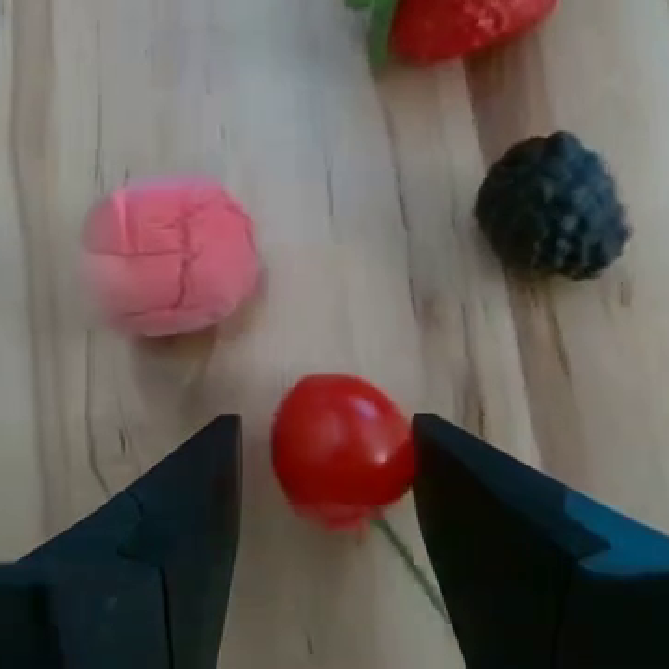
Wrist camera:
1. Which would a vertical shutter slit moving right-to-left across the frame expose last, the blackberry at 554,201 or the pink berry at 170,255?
the pink berry
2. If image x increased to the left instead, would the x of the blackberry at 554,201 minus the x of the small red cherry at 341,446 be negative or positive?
negative
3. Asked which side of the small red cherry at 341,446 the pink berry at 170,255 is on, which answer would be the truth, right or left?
left
